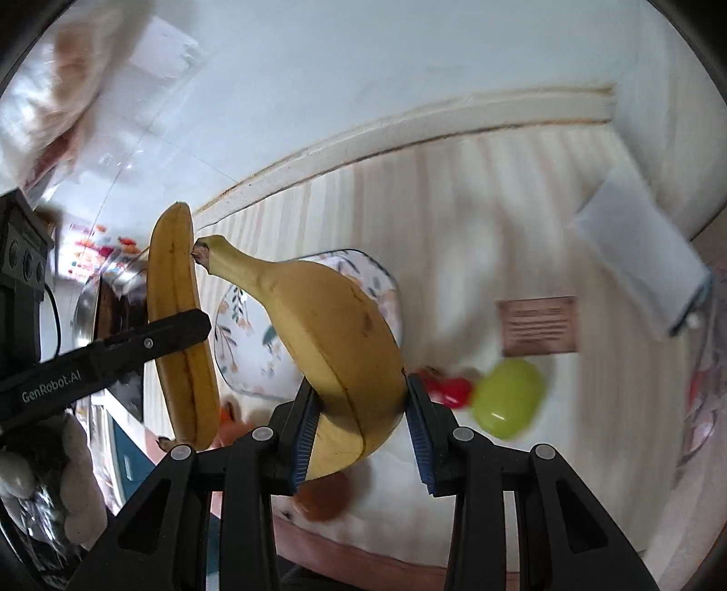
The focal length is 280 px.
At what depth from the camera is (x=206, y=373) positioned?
0.15m

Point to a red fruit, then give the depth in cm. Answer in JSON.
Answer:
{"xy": [448, 390], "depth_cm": 23.4}

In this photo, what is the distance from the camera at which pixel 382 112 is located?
27.9 centimetres

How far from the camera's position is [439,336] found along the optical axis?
26.8 centimetres

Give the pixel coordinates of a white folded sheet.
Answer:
[636, 272]

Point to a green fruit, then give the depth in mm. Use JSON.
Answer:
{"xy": [508, 398], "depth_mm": 191}

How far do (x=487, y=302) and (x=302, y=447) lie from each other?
0.745ft

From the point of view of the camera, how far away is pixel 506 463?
0.06 m

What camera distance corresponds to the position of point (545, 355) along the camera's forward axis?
215mm

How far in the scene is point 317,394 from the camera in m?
0.10

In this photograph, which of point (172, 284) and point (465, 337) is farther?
point (465, 337)

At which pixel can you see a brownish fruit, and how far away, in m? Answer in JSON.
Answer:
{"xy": [325, 498], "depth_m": 0.237}

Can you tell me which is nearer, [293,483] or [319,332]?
[293,483]

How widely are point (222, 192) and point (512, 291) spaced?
47.4 centimetres

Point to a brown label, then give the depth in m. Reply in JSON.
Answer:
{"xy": [538, 325], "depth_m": 0.223}

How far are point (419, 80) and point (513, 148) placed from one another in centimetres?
13.6

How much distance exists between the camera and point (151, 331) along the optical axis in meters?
0.11

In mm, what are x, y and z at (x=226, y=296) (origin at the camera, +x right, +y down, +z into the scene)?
(-216, -20, 414)

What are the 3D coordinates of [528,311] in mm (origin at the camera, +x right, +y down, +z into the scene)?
(155, 2, 231)

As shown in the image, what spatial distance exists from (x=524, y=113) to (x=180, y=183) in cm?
53.2

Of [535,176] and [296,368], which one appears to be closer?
[535,176]

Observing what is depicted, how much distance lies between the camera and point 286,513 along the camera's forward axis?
1.009 feet
